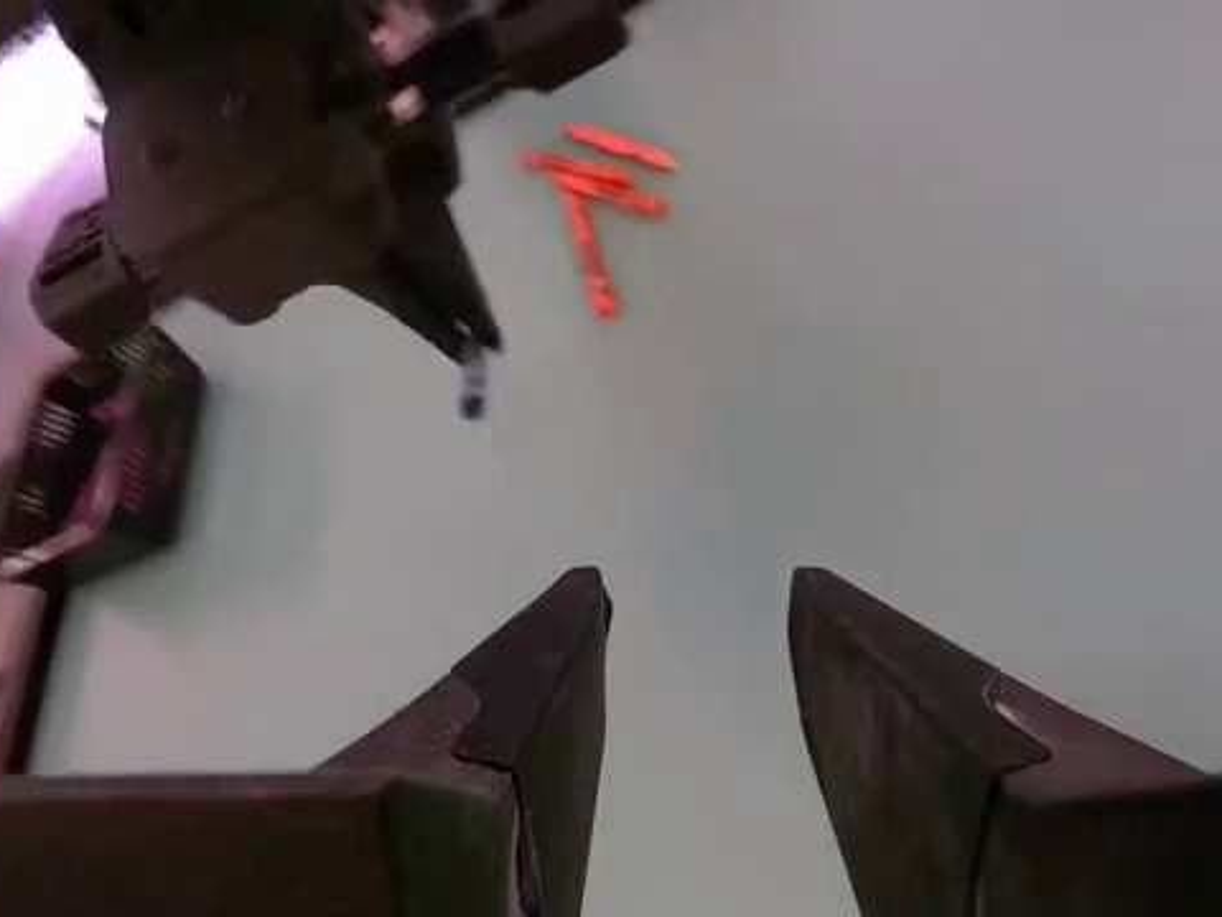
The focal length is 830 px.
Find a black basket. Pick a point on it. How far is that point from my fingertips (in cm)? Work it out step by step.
Where the fingertips would meet: at (697, 610), depth ≈ 11.0 cm
Black basket: at (113, 505), depth ≈ 44.3 cm
Ahead = object depth − fingertip depth = 44.3 − 11.0 = 33.3 cm
Right of the fingertips ≈ -28.5 cm
Down from the fingertips ≈ 0.2 cm
Straight-line distance = √(ahead² + right² + down²) = √(33.3² + (-28.5)² + 0.2²) = 43.8 cm
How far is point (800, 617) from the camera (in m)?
0.10
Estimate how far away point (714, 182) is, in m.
0.39
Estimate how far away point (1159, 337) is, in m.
0.26
